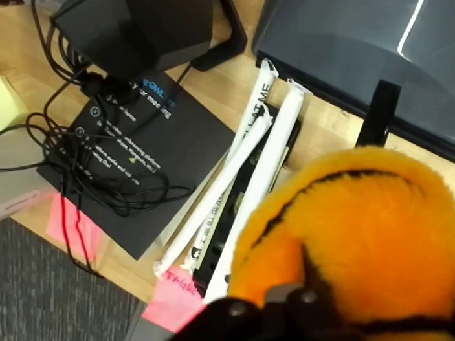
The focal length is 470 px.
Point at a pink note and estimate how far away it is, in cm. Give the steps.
Position in the image: (175, 305)
Opposite edges: (164, 328), (190, 274)
Size in pixels = √((190 − 164)² + (328 − 274)²) = 60 px
Physical size ≈ 7.5 cm
Depth = focal length × physical size / size in pixels = 470 × 7.5 / 60 = 58.8 cm
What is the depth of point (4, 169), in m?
0.463
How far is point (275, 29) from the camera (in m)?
0.424
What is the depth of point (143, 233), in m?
0.506
